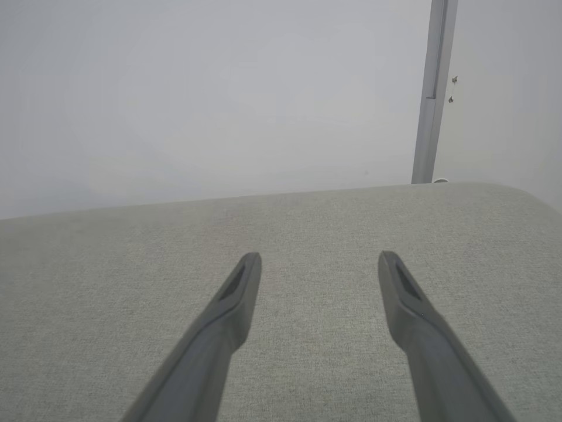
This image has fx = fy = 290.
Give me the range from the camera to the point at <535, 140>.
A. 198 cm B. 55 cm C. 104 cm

B

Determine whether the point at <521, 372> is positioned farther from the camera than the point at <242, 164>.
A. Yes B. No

B

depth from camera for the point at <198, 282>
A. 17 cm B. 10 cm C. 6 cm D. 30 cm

D

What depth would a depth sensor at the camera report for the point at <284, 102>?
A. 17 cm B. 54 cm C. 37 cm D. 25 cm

B

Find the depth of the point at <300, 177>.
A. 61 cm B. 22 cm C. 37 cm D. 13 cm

A

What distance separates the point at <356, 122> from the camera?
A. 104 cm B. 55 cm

B

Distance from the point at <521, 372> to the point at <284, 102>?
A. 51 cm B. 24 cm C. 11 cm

A

